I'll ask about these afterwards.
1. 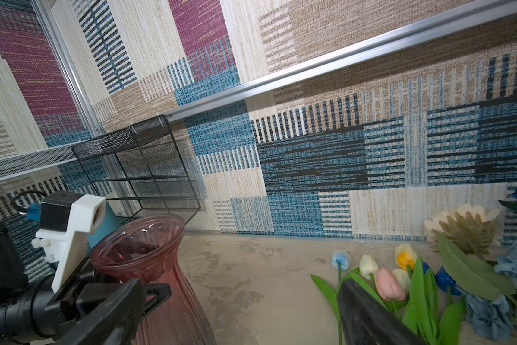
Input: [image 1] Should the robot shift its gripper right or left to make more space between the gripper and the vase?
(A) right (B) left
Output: A
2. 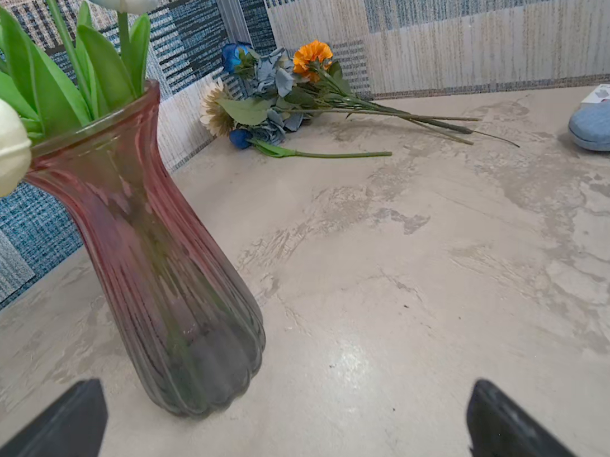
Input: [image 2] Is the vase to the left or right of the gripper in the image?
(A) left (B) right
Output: A
